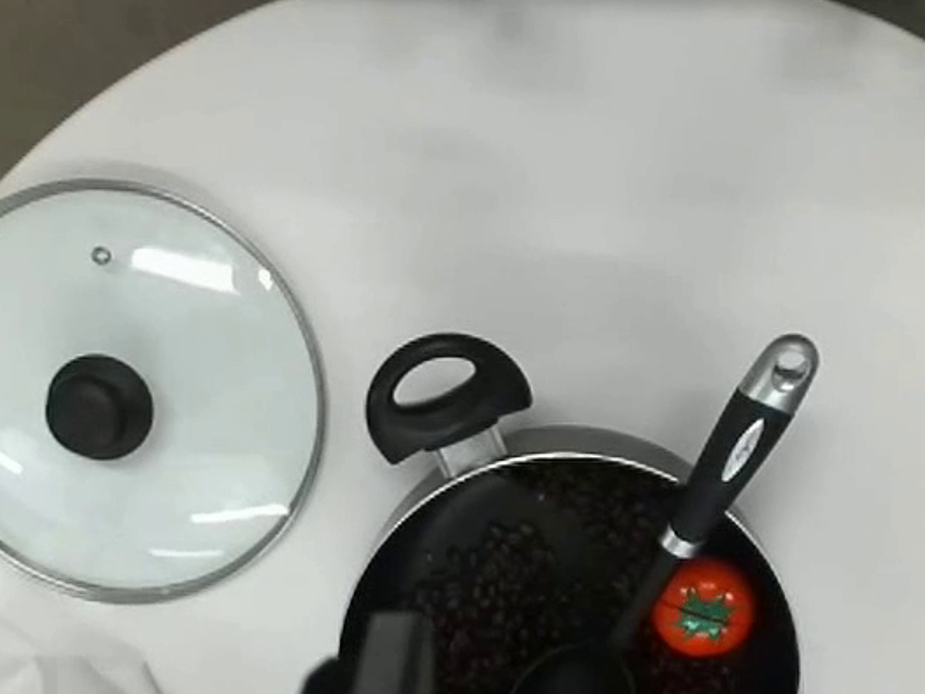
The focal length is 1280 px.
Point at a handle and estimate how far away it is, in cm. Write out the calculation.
Location: (414, 426)
Edge pixels: (366, 418), (510, 361)
Size in the image = √((510 - 366)² + (418 - 361)²) = 155 px
Physical size ≈ 7.9 cm
Depth = focal length × physical size / size in the image = 1280 × 7.9 / 155 = 65.2 cm
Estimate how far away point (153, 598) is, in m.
0.794
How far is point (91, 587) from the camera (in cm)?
79.0
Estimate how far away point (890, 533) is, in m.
0.762
